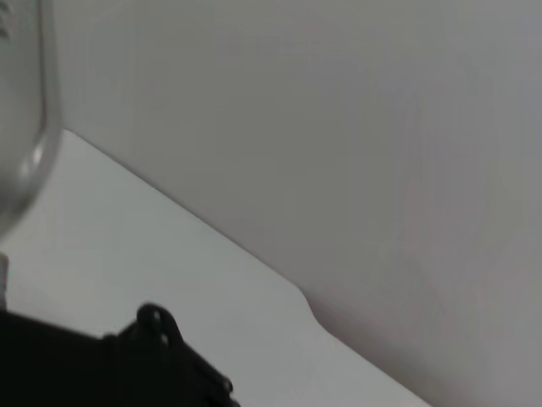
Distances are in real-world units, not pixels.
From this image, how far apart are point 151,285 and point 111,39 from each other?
26.0cm

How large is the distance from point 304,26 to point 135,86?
232 millimetres

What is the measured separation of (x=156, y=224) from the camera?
22.64 inches

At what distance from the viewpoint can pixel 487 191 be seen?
1.221ft

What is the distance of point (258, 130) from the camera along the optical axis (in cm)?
49.4

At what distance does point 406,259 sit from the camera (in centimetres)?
43.6

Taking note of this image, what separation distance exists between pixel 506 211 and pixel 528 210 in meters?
0.014

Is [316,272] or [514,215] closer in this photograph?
[514,215]

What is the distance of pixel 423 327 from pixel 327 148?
0.522 feet

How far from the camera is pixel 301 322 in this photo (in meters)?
0.496

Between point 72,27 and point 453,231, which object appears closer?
point 453,231

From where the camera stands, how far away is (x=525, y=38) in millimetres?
326

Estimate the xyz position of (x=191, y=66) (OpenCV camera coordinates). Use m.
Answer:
(-0.072, -0.124, 0.523)

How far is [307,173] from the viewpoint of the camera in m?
0.472

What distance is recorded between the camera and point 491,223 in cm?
37.8

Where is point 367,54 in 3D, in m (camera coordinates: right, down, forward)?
(0.067, -0.103, 0.398)

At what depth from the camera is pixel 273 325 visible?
1.595 feet

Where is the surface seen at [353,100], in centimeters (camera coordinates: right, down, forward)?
(6.0, -7.5, 41.7)

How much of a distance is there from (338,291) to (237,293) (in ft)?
0.296

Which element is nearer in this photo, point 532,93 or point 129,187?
point 532,93

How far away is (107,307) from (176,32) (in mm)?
248
